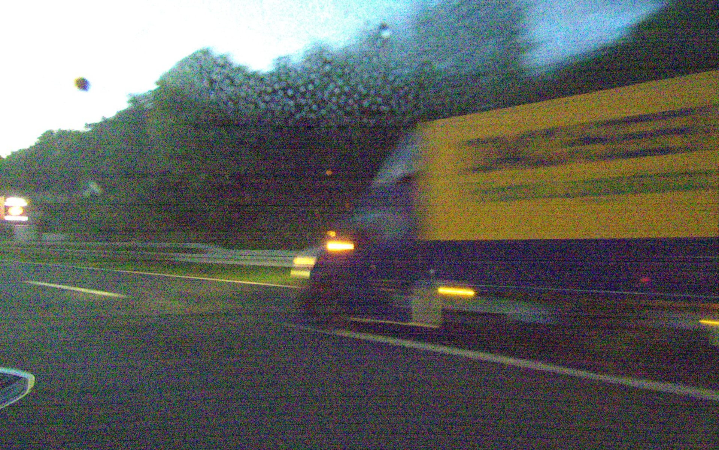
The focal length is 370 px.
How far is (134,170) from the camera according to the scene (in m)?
30.9

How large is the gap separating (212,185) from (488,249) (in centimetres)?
2115

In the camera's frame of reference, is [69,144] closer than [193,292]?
No

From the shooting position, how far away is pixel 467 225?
4619 millimetres

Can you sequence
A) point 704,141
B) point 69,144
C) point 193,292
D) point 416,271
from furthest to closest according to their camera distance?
point 69,144, point 193,292, point 416,271, point 704,141

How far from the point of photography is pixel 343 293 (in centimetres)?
558

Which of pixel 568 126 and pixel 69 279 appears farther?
pixel 69 279

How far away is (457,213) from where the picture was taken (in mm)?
4749

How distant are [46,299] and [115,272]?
6.88 metres

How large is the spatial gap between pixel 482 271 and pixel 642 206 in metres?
1.73

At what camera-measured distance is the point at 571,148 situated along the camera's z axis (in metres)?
4.08

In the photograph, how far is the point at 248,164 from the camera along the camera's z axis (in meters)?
21.3

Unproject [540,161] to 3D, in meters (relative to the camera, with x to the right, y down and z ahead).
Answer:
(2.07, -0.77, 4.22)

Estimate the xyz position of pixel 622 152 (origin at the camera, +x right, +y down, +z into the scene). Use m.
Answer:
(2.73, -0.79, 3.82)

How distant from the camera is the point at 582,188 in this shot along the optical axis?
4015 millimetres

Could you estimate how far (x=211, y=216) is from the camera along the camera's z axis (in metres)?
24.1

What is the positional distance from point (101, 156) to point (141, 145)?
29.9 feet

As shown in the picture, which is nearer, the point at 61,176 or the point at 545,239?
the point at 545,239

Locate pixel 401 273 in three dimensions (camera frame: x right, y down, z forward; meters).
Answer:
(0.58, 0.55, 5.10)

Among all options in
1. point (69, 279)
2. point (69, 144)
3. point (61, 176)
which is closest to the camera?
point (69, 279)

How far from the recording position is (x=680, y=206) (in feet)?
11.9

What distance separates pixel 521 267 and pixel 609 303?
42.6 inches

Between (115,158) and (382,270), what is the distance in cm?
3668
